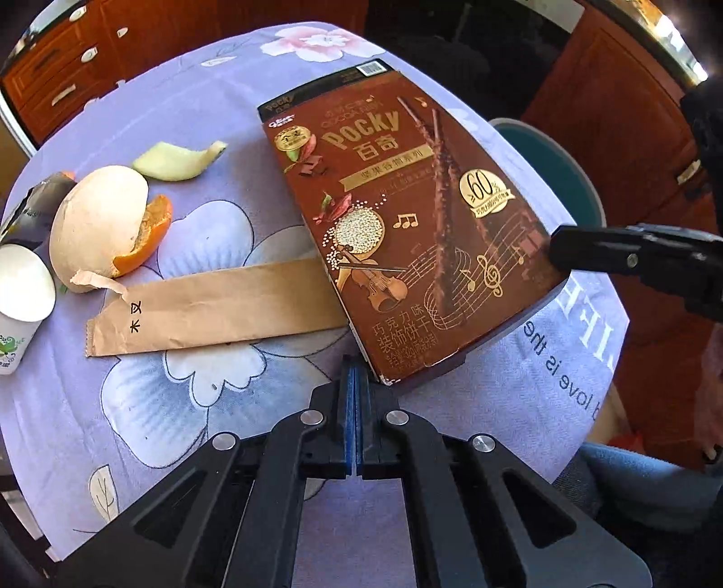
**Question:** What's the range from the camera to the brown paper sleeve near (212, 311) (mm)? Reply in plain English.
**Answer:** The brown paper sleeve near (212, 311) lies at roughly 125 millimeters from the camera.

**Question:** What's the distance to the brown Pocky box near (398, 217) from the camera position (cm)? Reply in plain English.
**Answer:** In this image, the depth of the brown Pocky box near (398, 217) is roughly 11.7 centimeters.

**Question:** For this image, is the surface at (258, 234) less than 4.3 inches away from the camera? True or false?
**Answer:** False.

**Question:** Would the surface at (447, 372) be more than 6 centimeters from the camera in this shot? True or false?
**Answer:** True.

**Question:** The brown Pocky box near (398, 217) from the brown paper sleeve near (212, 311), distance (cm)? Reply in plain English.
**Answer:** Measured point to point, the brown Pocky box near (398, 217) and the brown paper sleeve near (212, 311) are 9.9 centimeters apart.

